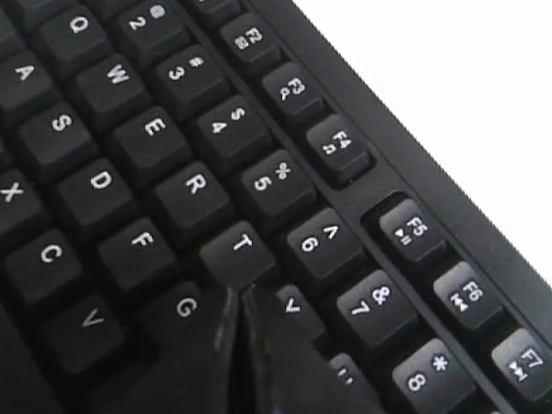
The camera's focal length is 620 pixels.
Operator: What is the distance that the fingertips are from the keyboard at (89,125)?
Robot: 2.9 in
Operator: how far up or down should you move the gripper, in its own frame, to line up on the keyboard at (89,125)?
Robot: 1.3 in up
